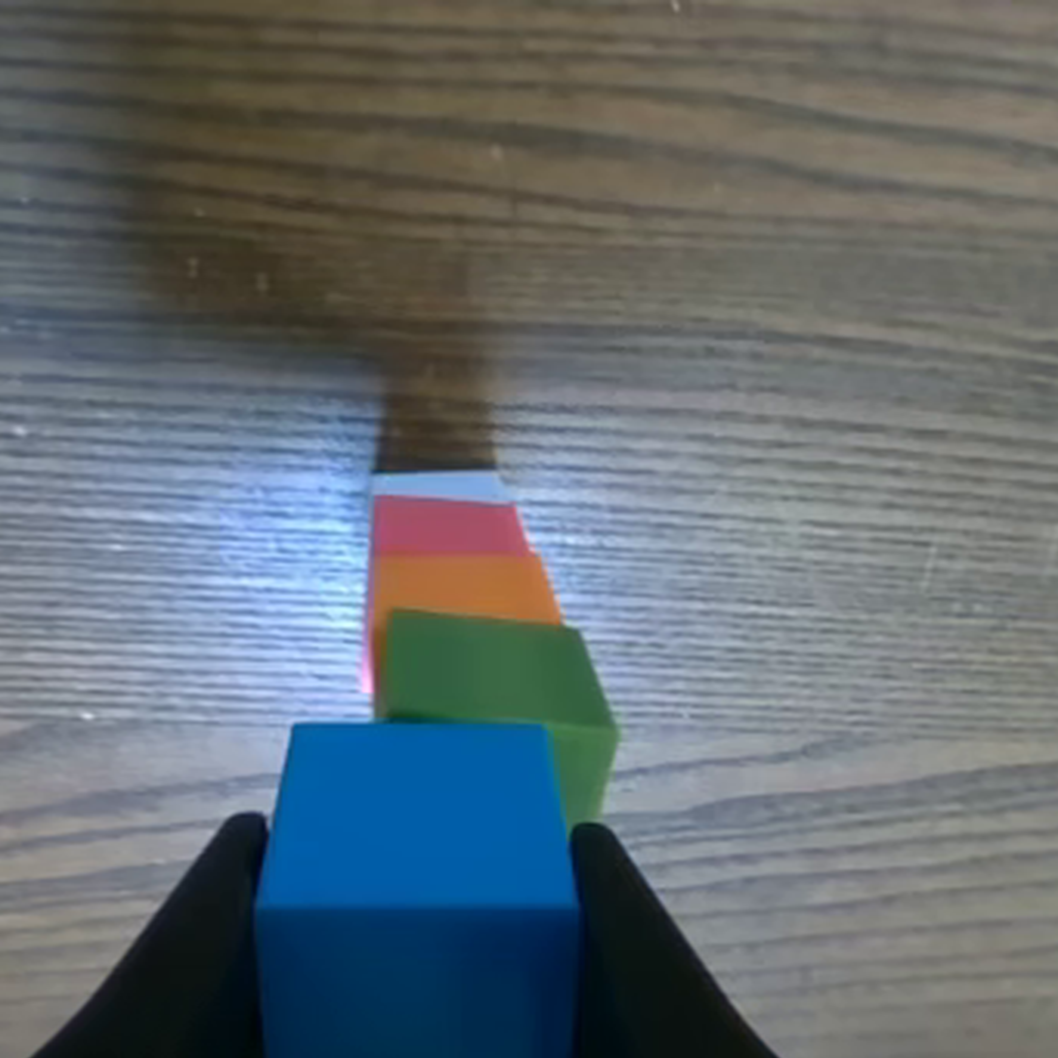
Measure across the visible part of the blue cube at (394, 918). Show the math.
Actual size ≈ 2.5 cm
Edges: (255, 918), (576, 918)
Apparent size = 576 − 255 = 321 px
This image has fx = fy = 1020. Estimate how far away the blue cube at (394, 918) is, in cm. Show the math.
Distance from the camera = focal length × actual size / apparent size = 1020 × 2.5 / 321 = 7.9 cm
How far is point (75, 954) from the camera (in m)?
0.251
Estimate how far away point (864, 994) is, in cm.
26.2
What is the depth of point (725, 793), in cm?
23.8
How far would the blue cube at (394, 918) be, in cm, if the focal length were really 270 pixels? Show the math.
Distance from the camera = focal length × actual size / apparent size = 270 × 2.5 / 321 = 2.1 cm
